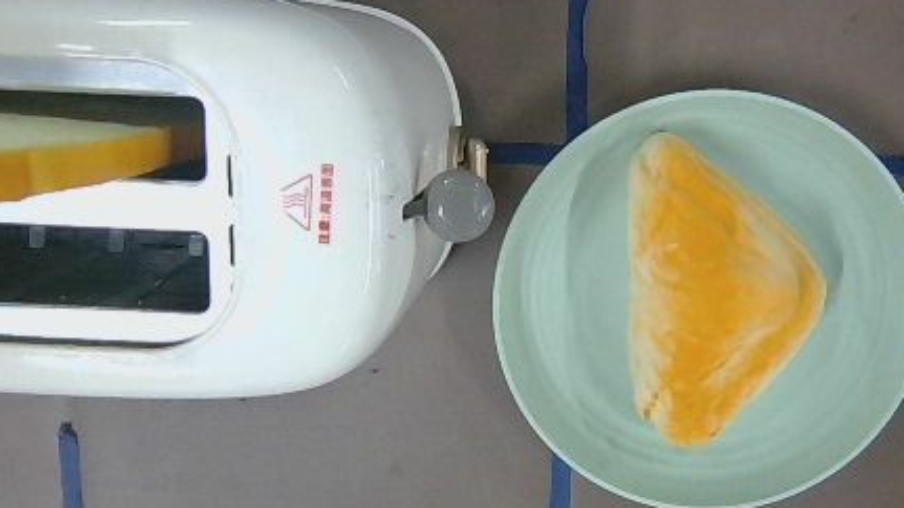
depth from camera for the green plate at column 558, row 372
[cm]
About 46.5 cm.

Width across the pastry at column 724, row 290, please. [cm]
About 8.6 cm.

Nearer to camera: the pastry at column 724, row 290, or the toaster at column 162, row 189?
The toaster.

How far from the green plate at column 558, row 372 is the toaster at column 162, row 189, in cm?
About 21.9 cm.

